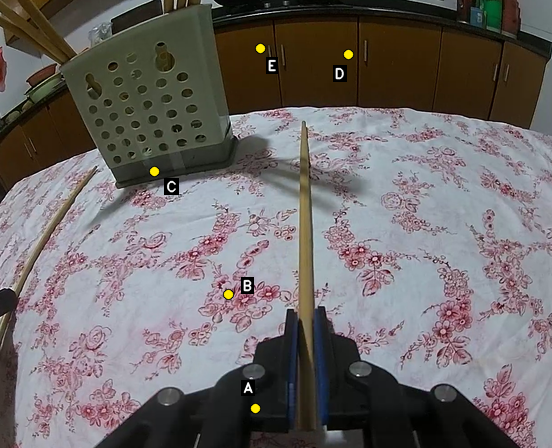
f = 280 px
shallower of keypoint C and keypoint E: keypoint C
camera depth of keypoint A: 60 mm
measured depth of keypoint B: 143 mm
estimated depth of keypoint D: 1068 mm
